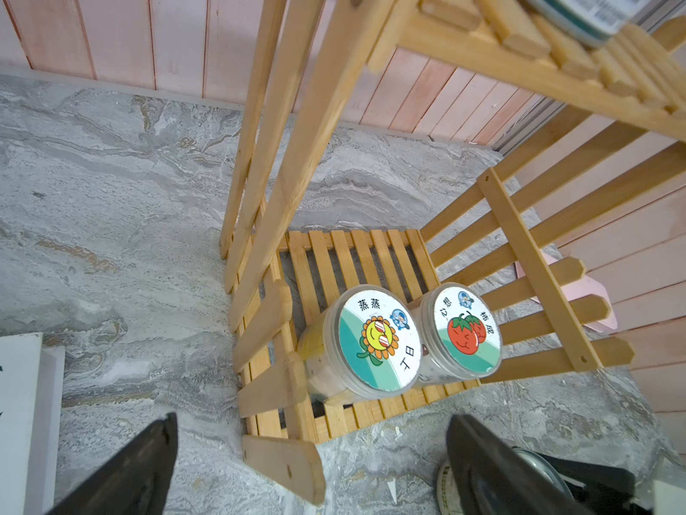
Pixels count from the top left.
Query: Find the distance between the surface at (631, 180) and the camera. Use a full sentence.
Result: The camera depth at the surface at (631, 180) is 10.0 inches.
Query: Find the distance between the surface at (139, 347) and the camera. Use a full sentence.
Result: The camera depth at the surface at (139, 347) is 9.4 inches.
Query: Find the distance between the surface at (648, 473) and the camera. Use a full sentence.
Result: The camera depth at the surface at (648, 473) is 18.5 inches.
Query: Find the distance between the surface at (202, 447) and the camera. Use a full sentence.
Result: The camera depth at the surface at (202, 447) is 9.0 inches.
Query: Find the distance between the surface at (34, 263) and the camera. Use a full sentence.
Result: The camera depth at the surface at (34, 263) is 8.9 inches.
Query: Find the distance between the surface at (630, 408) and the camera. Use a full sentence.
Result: The camera depth at the surface at (630, 408) is 20.5 inches.
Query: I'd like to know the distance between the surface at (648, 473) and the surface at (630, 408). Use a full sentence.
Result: The direct distance between the surface at (648, 473) and the surface at (630, 408) works out to 3.4 inches.
